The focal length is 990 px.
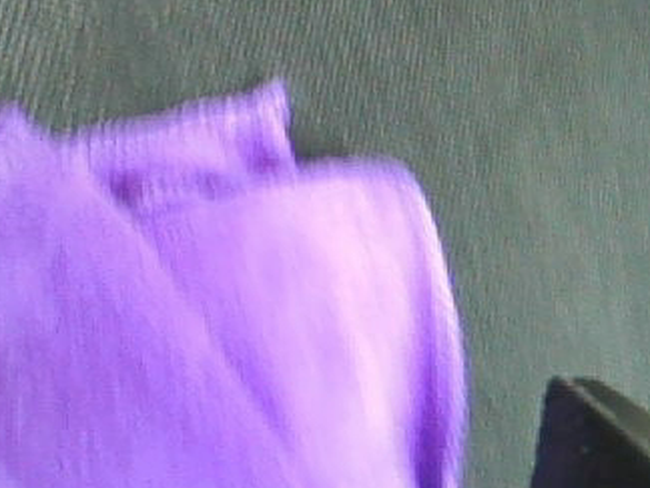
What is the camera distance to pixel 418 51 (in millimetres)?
223

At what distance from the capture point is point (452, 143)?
224 mm

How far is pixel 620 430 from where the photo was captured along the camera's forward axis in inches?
4.18

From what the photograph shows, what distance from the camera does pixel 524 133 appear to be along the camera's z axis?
23.9cm

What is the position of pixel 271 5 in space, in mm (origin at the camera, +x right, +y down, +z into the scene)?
(-11, -48, 198)

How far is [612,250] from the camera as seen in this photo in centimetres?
25.2

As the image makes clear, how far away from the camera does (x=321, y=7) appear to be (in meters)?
0.207

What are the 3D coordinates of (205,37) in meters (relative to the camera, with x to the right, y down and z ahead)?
(-0.023, -0.040, 0.187)

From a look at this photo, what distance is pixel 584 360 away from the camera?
0.243 meters

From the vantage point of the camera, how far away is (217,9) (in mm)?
189

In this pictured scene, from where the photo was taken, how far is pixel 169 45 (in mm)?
182
